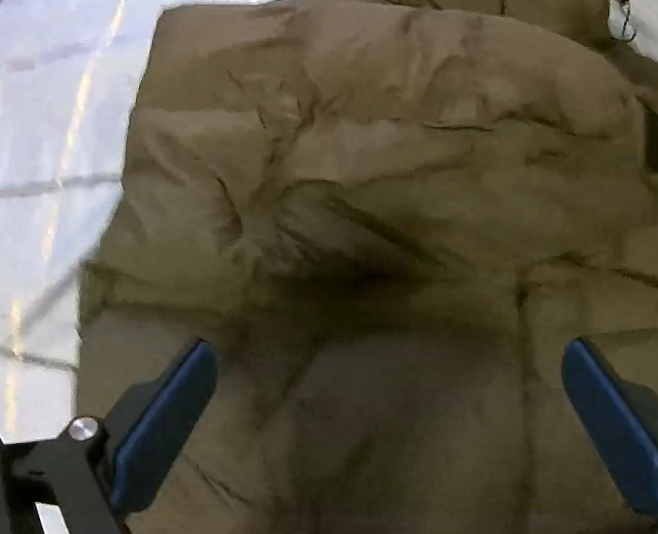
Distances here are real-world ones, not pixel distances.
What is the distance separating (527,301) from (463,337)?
0.06 m

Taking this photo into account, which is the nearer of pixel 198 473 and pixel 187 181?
pixel 198 473

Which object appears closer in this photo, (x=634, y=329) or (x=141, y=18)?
(x=634, y=329)

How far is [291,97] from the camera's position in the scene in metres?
0.26

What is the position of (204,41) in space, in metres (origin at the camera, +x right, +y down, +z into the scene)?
(-0.098, -0.162, 0.272)

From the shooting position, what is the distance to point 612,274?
10.57 inches

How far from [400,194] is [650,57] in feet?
1.35

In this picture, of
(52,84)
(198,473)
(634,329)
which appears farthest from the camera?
(52,84)

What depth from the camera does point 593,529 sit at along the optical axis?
198 millimetres

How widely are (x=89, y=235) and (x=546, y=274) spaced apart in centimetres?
34.6

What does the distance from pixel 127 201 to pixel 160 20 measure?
0.512 ft

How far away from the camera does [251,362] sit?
24.2 centimetres

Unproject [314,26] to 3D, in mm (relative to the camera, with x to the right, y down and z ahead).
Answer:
(-14, -165, 259)

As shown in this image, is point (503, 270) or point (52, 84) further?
point (52, 84)

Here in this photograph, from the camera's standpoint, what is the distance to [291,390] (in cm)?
23.8

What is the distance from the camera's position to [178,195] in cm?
25.2

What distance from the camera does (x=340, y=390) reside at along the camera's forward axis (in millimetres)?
238

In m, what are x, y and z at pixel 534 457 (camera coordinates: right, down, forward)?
(0.122, 0.123, 0.223)

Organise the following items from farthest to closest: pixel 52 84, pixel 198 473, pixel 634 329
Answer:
pixel 52 84 → pixel 634 329 → pixel 198 473

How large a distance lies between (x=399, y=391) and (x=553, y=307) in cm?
12.3

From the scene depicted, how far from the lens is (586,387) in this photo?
0.293ft

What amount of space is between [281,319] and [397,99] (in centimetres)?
15.2

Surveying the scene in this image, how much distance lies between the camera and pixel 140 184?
10.06 inches
